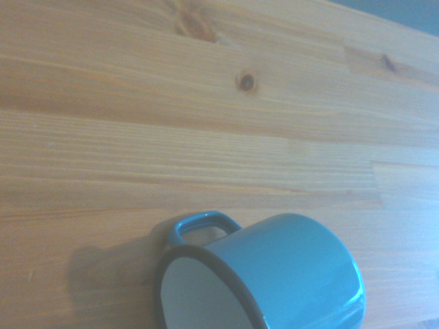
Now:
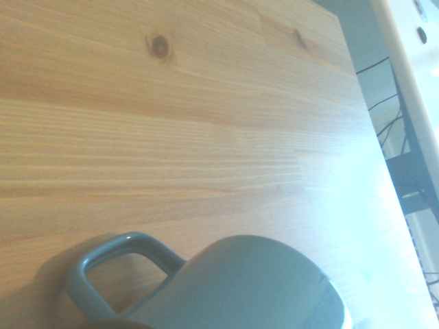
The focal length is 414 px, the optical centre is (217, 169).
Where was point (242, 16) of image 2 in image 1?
[325, 50]
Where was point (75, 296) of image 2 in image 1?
[171, 243]
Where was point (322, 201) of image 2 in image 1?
[399, 207]
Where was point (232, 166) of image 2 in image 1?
[303, 172]
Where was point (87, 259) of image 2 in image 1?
[181, 223]
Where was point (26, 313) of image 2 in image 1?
[143, 253]
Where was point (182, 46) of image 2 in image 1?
[266, 80]
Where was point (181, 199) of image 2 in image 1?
[255, 194]
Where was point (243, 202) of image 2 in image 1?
[311, 201]
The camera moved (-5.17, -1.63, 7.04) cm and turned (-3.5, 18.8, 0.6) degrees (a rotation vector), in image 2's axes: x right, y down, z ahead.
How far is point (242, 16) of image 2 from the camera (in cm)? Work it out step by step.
Same point in image 1: (325, 50)
Lens distortion: small
With the camera's turn undone = (325, 50) rotated by (3.5, -18.8, -0.6) degrees = (186, 26)
Disparity in x = 186 - 242 = -56 px
Pixels from centre = 186 - 217 = -31 px
Depth = (focal length * move right - pixels from centre * move ahead) / disparity = (414 * (-5.17) - (-31) * 7.04) / (-56) = (-2140.38 - (-218.24)) / (-56) = -1922.14 / (-56) = 34.3 cm
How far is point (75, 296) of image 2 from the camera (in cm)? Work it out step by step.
Same point in image 1: (171, 243)
Lens distortion: small
With the camera's turn undone = (171, 243) rotated by (3.5, -18.8, -0.6) degrees = (25, 224)
Disparity in y = 224 - 296 = -72 px
Pixels from centre = 224 - 169 = 55 px
Depth = (focal length * move down - pixels from centre * move ahead) / disparity = (414 * (-1.63) - 55 * 7.04) / (-72) = (-674.82 - 387.2) / (-72) = -1062.02 / (-72) = 14.8 cm
